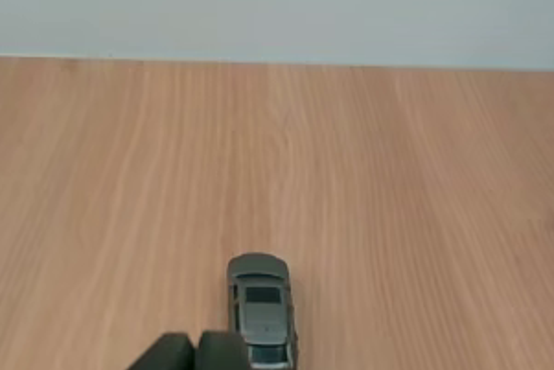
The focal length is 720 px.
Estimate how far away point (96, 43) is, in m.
0.48
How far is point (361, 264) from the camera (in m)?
0.33
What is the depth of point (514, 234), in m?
0.35
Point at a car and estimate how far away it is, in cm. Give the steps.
Location: (262, 312)
Edges: (229, 326), (293, 318)
Size in pixels = √((293 - 229)² + (326 - 318)²) = 64 px
Actual size ≈ 2.4 cm
Distance = focal length · actual size / size in pixels = 720 · 2.4 / 64 = 27.0 cm
